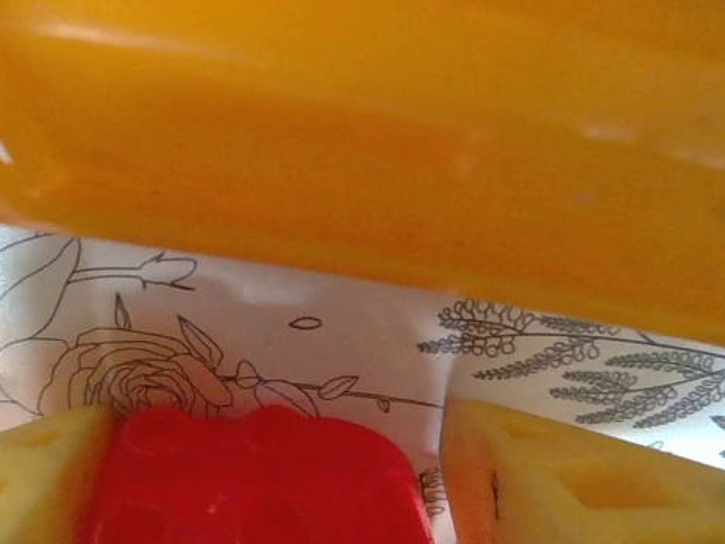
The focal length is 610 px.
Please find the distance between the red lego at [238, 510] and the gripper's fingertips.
2 centimetres
